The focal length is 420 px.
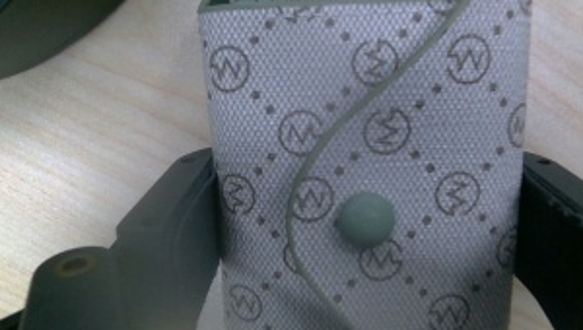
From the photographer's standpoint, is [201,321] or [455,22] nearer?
[455,22]

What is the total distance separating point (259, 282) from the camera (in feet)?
0.246

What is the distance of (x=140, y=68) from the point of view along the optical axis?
0.330ft

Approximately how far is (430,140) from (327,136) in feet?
0.051

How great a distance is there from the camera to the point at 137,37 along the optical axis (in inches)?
3.89

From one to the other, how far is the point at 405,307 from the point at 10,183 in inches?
3.92

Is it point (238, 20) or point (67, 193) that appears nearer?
point (238, 20)

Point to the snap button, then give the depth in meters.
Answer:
[362, 216], 0.064 meters

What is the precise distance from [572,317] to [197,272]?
0.208 ft

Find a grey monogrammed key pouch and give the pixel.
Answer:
(368, 169)

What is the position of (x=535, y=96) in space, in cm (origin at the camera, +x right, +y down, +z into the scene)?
(5.7, -1.6, 9.4)

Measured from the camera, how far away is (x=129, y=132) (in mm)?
105

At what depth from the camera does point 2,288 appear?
0.118 m

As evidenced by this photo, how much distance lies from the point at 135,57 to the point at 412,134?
0.069m

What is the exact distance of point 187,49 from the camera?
9.8cm

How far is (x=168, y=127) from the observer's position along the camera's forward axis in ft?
0.340

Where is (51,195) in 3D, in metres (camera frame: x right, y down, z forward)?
(-0.060, 0.007, 0.110)

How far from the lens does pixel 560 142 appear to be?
0.096m

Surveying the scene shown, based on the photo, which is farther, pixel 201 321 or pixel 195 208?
pixel 201 321
